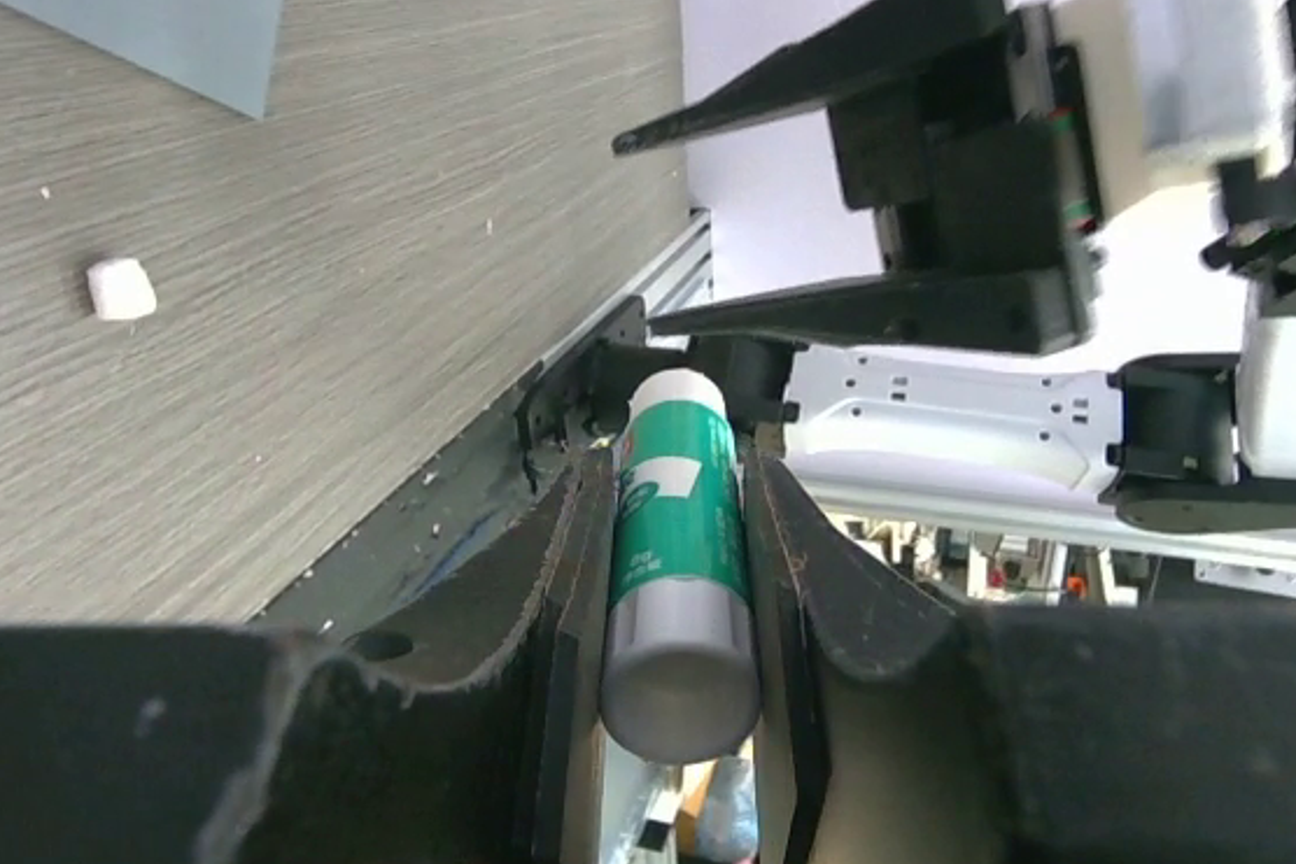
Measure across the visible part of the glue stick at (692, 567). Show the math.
Physical span ~ 1.6 cm
Edge pixels: (614, 567), (744, 567)
Span in the image = 744 - 614 = 130 px
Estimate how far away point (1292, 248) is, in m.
0.288
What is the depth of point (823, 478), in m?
0.880
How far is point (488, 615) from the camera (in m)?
0.075
